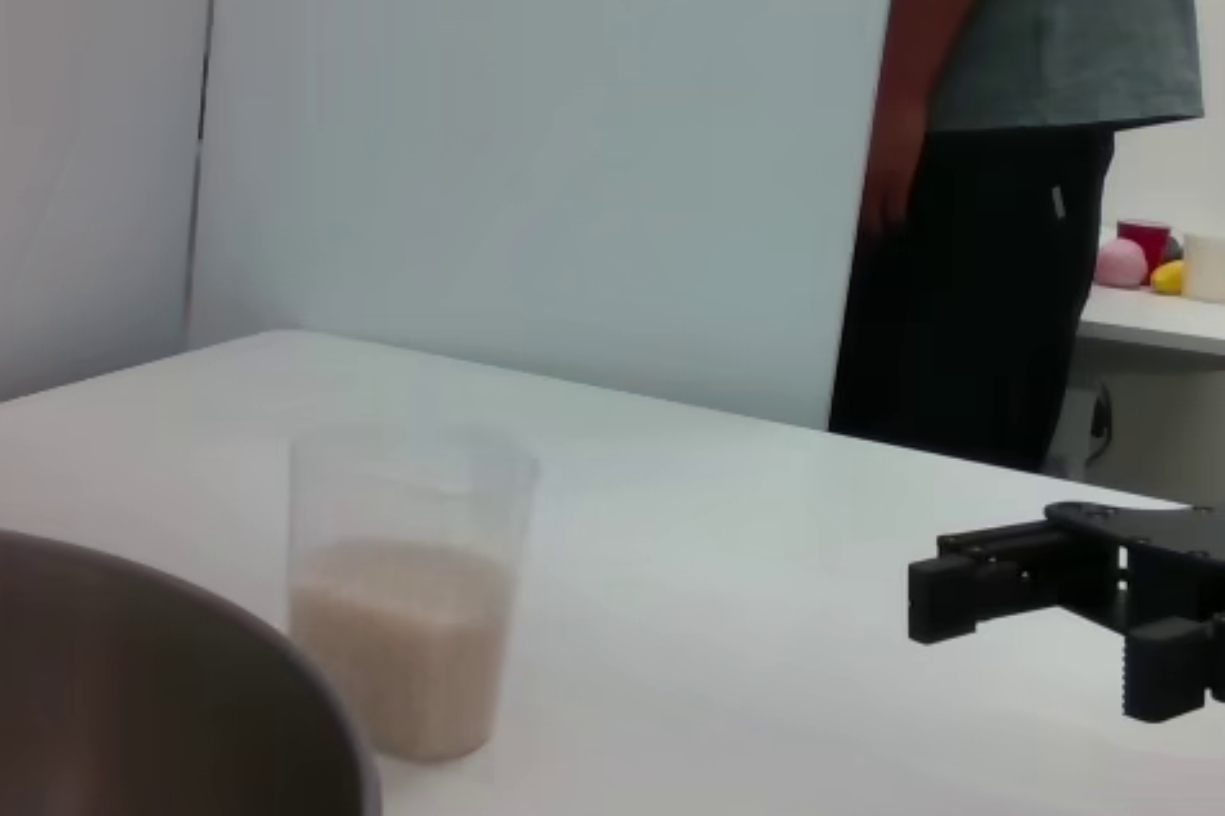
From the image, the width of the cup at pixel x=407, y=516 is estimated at 5.9cm.
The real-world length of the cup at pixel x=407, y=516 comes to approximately 9.6cm.
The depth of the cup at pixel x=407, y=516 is 39.2cm.
